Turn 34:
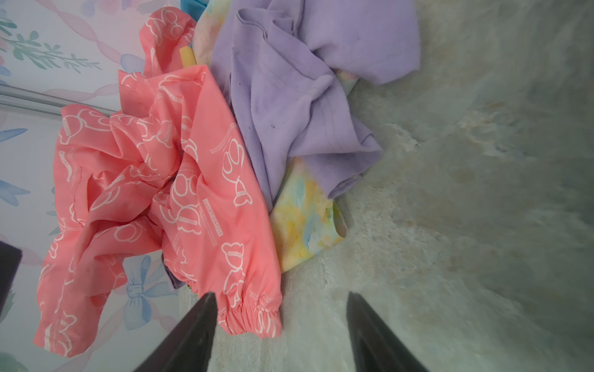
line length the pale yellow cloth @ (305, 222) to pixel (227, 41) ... 20.0 centimetres
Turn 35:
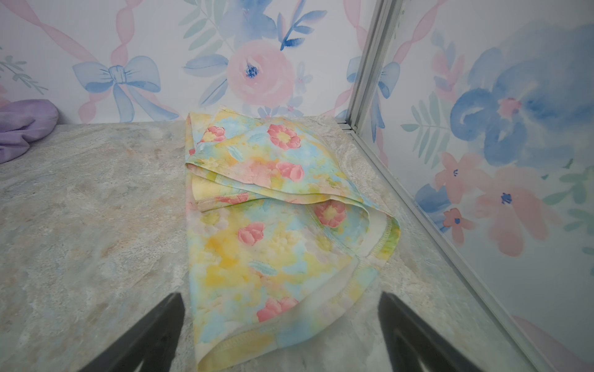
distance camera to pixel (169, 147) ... 37.3 centimetres
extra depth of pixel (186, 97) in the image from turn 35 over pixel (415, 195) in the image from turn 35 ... 5.9 centimetres
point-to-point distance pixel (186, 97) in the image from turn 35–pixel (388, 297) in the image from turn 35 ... 48.8 centimetres
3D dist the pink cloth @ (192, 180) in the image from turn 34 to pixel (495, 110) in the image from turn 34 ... 25.5 centimetres
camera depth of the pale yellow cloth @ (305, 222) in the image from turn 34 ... 18.4 centimetres
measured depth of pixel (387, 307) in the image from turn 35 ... 8.7 centimetres
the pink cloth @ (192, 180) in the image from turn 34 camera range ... 24.4 centimetres
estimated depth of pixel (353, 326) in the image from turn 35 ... 19.6 centimetres
